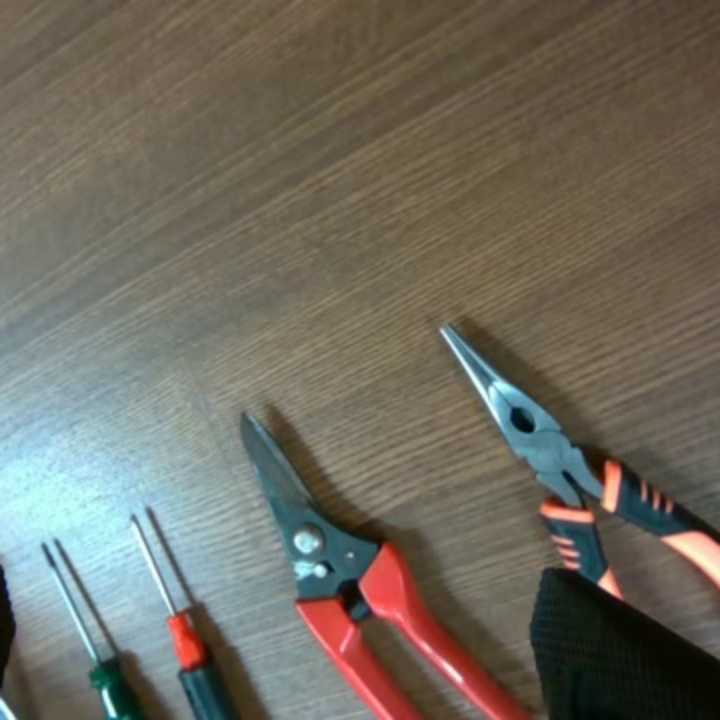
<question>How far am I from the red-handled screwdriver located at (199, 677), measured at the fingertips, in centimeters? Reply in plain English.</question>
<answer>The separation between the fingertips and the red-handled screwdriver located at (199, 677) measures 22 cm.</answer>
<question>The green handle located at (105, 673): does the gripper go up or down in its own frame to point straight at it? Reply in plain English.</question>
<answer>To aim directly at the green handle located at (105, 673), the end effector must shift, in its own frame, down.</answer>
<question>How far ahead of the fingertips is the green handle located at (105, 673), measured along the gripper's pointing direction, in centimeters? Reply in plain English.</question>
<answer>The approach-axis offset between the TCP and the green handle located at (105, 673) is 15 cm.</answer>
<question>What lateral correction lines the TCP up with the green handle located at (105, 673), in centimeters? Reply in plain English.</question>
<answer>Centering the tool tip on the green handle located at (105, 673) calls for a sideways translation of 8 cm to the left.</answer>
